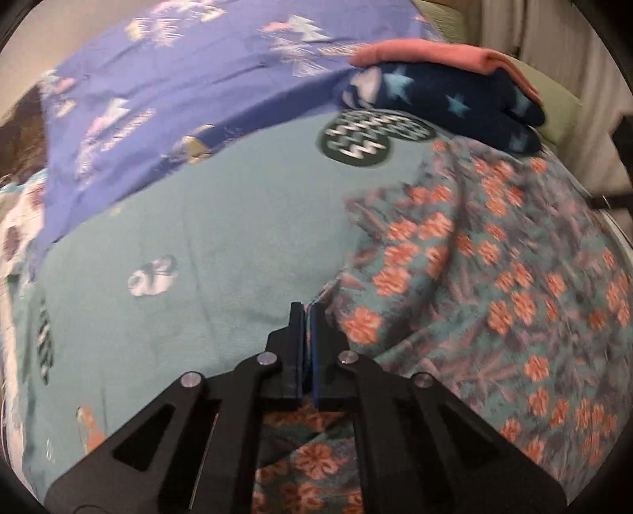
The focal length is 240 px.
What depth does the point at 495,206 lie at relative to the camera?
5.80 inches

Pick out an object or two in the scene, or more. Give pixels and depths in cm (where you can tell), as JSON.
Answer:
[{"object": "salmon-red folded garment", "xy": [435, 53]}, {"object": "teal bed sheet", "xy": [222, 237], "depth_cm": 16.5}, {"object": "navy star-print garment", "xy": [447, 103], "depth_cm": 19.2}]

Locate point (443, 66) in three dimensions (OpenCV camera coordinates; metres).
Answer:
(0.146, -0.194, 0.171)

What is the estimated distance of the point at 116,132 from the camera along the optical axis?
411 millimetres

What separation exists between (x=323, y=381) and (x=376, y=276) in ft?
0.226

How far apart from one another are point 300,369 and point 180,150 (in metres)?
0.393

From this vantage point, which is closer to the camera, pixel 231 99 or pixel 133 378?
pixel 133 378

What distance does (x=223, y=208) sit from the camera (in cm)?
18.3

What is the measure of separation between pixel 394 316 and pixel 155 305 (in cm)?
15.0

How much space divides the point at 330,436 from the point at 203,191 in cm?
20.8

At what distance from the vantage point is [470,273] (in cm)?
12.1

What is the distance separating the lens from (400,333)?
108mm

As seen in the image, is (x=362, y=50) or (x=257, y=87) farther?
(x=257, y=87)

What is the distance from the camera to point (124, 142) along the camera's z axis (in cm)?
39.1

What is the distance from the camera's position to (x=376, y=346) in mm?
104

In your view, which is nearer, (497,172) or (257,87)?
(497,172)

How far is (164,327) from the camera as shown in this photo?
0.131 metres

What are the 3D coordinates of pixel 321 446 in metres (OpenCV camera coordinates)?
(0.007, 0.088, 0.082)
